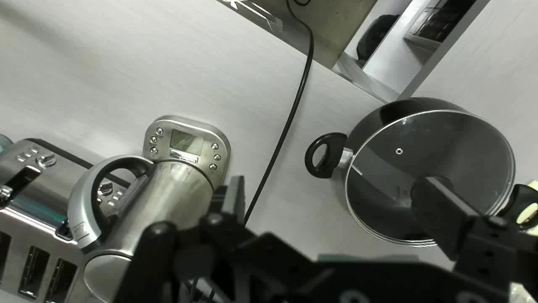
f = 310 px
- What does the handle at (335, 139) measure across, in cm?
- Approx. 5.4 cm.
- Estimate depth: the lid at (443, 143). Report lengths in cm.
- Approx. 53.8 cm.
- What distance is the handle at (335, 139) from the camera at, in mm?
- Approx. 475 mm.
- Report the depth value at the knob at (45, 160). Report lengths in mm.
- Approx. 611 mm.
